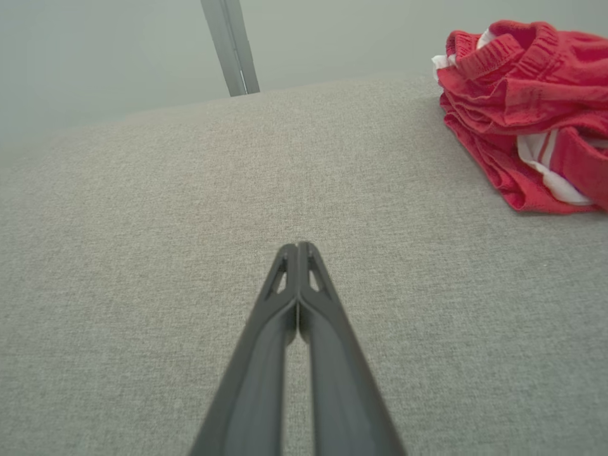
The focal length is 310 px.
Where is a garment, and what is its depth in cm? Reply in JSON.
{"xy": [567, 102], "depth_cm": 16.7}
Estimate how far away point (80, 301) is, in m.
0.201
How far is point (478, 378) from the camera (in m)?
0.138
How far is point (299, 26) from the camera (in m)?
0.536
